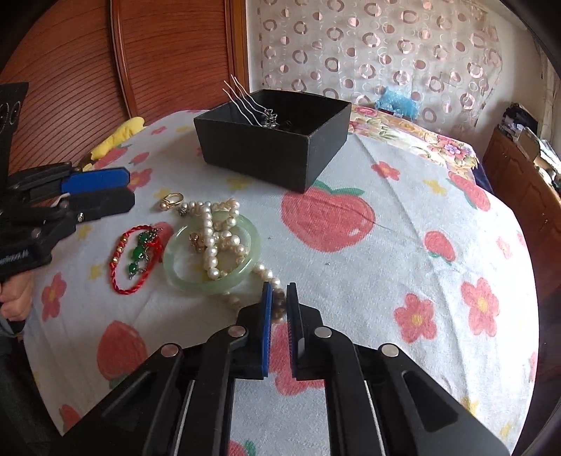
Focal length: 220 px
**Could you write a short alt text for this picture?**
A robot gripper reaches over jewellery and a box on a table with a strawberry-and-flower cloth.

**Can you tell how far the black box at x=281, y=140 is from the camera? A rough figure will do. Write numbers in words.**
sixteen centimetres

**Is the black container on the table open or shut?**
It is open at the top.

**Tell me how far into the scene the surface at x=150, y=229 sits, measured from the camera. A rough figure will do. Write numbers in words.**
seventeen centimetres

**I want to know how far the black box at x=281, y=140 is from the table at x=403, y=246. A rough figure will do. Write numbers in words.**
thirteen centimetres

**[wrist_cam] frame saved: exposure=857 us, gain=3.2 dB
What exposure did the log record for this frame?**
The log recorded an exposure of 857 us.

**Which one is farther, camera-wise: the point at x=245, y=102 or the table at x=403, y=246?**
the point at x=245, y=102

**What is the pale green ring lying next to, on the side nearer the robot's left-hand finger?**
A red bracelet with green beads

